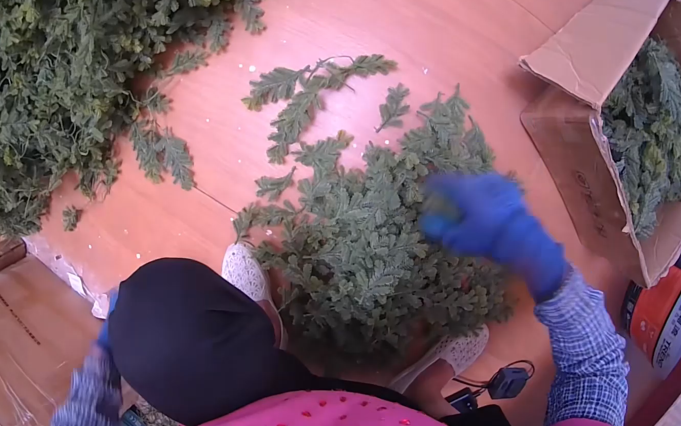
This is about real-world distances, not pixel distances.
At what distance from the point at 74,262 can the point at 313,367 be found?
0.719 metres

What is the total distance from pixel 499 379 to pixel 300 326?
47.6cm

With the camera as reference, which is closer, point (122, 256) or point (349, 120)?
point (349, 120)

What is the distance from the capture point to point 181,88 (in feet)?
1.648

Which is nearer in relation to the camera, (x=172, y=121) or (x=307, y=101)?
(x=307, y=101)

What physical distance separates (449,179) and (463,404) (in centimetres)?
59.2

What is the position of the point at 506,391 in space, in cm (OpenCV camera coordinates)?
(40.0, 40.9, 57.7)

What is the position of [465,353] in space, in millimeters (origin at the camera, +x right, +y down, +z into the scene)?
(257, 278, 555)

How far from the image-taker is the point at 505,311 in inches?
21.63

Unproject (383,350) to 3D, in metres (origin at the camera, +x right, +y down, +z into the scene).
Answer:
(0.080, 0.240, 0.516)

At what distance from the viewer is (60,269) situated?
2.213 ft

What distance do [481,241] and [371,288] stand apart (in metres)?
0.167

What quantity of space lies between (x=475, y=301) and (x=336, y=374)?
31.5cm

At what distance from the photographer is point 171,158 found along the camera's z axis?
1.718 feet

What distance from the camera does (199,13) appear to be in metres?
0.420

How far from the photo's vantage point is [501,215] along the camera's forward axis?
0.878 ft

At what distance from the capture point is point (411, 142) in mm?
437

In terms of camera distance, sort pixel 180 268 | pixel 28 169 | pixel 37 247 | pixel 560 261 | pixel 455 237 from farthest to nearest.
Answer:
1. pixel 37 247
2. pixel 28 169
3. pixel 455 237
4. pixel 560 261
5. pixel 180 268

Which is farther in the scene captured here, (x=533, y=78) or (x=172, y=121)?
(x=172, y=121)

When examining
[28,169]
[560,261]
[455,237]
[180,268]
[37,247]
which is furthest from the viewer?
[37,247]

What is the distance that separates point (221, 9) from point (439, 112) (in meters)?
0.405

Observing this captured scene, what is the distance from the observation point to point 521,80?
45.3 cm

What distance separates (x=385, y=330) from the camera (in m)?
0.497
